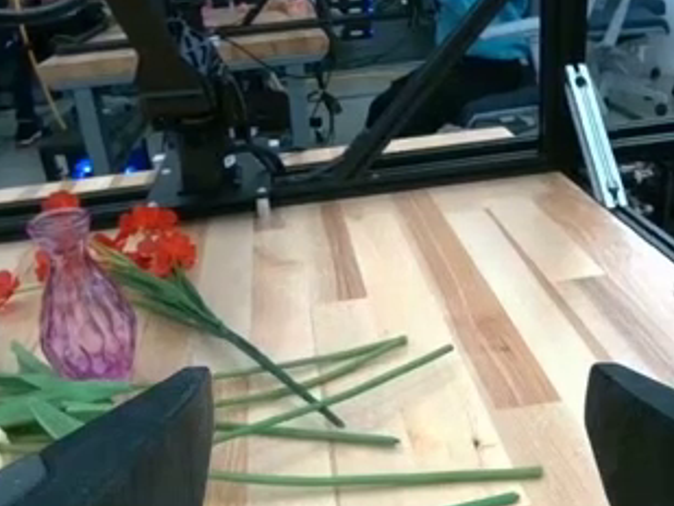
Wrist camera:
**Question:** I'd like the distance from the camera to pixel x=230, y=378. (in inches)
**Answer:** 17.7 in

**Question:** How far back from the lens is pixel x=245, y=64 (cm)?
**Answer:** 190.9 cm

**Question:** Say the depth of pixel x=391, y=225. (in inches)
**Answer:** 25.7 in

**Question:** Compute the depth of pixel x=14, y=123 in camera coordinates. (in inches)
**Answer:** 171.5 in

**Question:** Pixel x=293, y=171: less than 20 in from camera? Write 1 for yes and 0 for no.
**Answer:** 0

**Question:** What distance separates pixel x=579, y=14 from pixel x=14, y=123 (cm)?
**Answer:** 433.1 cm

